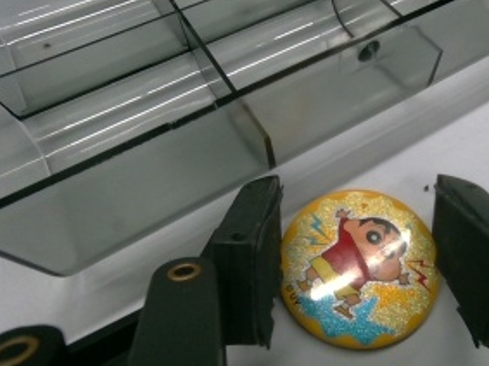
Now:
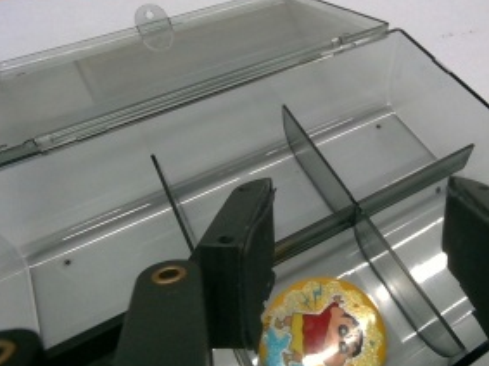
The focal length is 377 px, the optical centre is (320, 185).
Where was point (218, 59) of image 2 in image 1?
out of view
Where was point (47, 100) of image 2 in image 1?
out of view
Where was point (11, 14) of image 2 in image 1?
out of view
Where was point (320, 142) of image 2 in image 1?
out of view
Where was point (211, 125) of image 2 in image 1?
out of view
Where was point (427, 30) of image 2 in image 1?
out of view
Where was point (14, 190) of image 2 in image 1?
out of view
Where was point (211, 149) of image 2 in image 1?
out of view
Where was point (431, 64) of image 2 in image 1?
out of view
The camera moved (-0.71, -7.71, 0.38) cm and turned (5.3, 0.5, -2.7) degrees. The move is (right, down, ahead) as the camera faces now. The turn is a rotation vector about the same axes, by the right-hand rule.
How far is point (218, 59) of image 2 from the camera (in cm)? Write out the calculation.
Same point in image 1: out of view, so can't triangulate
Depth: about 21.9 cm
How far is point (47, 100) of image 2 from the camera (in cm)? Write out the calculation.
Same point in image 1: out of view, so can't triangulate
Depth: about 19.3 cm
